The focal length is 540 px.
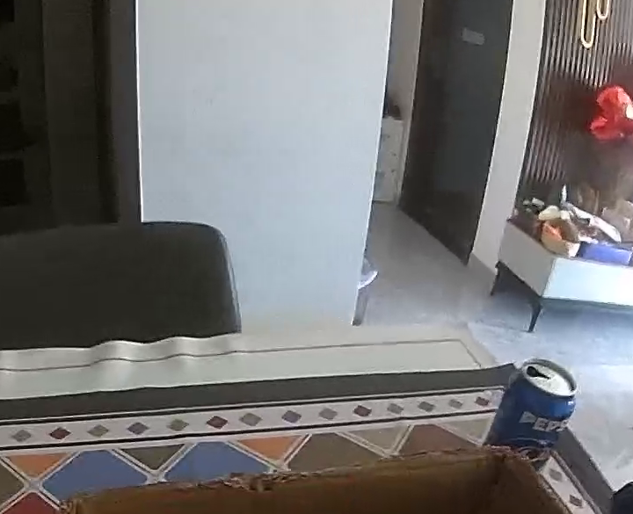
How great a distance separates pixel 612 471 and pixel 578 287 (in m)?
0.93

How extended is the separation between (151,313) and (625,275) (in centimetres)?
241.2

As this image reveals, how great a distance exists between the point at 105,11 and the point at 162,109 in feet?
0.89

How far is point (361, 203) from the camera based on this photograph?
4.772ft

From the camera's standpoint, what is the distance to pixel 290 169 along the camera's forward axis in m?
1.35

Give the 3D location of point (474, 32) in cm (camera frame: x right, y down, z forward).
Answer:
(94.8, -134.8, 288.8)

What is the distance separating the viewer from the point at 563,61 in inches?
87.96

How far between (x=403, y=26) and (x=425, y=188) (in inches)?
43.86

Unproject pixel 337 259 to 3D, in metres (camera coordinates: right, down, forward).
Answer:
(0.057, 0.006, 1.503)

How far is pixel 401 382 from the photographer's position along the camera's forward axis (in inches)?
22.32

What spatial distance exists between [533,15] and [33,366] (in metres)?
2.52

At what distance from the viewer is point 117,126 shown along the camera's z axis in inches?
45.93

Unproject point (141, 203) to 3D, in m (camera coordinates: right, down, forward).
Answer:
(-0.412, -0.141, 1.261)

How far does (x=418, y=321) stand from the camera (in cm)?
224.4

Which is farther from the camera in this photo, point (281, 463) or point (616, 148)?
point (616, 148)

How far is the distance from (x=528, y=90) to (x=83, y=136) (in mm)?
1950

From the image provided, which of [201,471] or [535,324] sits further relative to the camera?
[535,324]

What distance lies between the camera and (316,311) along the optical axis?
1548 mm

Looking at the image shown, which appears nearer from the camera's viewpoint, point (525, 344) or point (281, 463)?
point (281, 463)

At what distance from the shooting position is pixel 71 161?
4.439 feet

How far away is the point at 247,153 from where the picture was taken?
1.30 metres

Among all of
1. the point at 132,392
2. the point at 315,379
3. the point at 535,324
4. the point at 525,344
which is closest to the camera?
the point at 132,392

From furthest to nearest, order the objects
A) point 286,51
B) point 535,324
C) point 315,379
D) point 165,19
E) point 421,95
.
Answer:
point 421,95, point 535,324, point 286,51, point 165,19, point 315,379
